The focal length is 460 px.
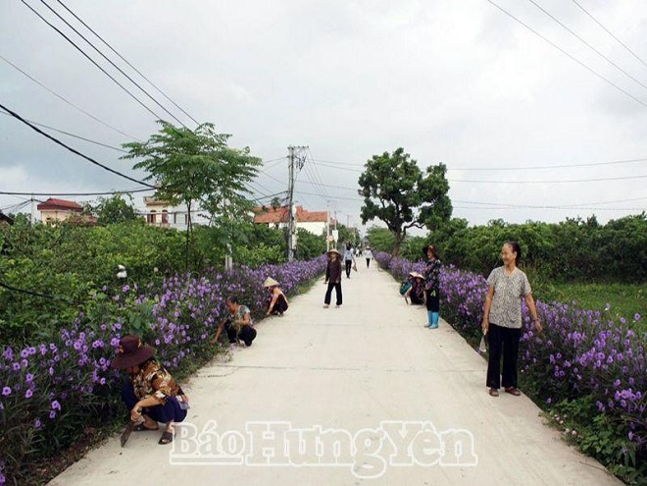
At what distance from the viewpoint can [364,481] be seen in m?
3.08

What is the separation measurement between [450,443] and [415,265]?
14.3m

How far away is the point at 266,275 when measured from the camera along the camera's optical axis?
11.4 metres

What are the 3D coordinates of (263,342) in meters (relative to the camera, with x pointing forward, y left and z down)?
(7.47, 0.97, 1.59)

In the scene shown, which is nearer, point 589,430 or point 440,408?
point 589,430

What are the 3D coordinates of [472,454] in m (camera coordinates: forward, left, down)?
(3.50, -1.12, 1.59)

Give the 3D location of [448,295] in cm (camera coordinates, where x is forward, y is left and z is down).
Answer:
(930, -250, 104)

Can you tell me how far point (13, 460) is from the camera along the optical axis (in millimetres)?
2893

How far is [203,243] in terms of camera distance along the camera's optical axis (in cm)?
845

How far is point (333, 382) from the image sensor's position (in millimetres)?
5246

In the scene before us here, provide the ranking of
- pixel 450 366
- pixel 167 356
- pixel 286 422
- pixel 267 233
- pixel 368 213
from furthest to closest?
pixel 368 213 > pixel 267 233 > pixel 450 366 > pixel 167 356 > pixel 286 422

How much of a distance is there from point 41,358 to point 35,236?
6.34 meters

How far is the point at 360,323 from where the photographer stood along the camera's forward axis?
923 centimetres

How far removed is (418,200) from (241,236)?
2686 centimetres

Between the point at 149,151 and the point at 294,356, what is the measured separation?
14.8 ft

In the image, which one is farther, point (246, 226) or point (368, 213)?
point (368, 213)

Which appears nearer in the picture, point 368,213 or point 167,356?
point 167,356

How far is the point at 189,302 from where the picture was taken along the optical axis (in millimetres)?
6066

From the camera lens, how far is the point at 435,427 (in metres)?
3.98

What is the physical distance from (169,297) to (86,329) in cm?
190

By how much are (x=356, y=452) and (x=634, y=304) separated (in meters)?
10.2

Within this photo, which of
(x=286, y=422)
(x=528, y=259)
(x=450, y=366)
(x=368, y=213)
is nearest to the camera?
(x=286, y=422)

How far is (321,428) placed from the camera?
12.8ft
